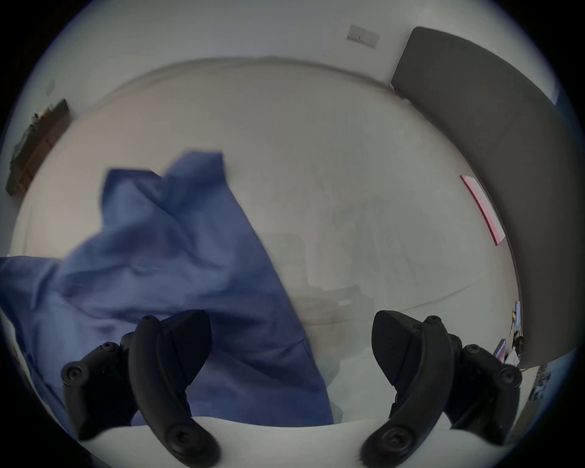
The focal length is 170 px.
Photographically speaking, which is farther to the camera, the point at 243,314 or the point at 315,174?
the point at 315,174

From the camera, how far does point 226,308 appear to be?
0.15 metres

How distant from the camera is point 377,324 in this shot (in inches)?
5.09

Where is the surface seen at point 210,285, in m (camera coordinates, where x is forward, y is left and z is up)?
(0.129, 0.068, -0.043)

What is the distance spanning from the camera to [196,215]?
15.7cm

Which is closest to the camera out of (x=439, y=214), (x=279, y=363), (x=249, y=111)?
(x=279, y=363)

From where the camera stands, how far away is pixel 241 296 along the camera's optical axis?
0.12m

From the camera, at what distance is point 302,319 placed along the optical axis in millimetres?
117

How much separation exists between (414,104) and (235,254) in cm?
102.0

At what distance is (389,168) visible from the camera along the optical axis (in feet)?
0.72

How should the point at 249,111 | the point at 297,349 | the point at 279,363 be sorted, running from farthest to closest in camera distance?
1. the point at 249,111
2. the point at 279,363
3. the point at 297,349

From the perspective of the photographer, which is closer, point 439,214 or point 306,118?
point 439,214

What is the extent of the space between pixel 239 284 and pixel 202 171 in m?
0.10

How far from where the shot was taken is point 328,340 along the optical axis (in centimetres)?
11.2

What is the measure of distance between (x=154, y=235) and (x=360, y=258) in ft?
0.58

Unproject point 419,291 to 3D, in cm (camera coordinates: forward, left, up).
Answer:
(14.1, -13.0, -5.9)

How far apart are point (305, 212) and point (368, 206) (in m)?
0.07

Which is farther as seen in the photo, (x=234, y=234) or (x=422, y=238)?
(x=422, y=238)

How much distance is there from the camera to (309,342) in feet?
0.36

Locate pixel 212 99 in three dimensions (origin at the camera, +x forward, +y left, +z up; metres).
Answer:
(0.252, 0.161, 0.268)

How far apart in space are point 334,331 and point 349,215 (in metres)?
0.11

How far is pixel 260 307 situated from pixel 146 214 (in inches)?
5.04

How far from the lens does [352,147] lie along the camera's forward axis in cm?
22.4
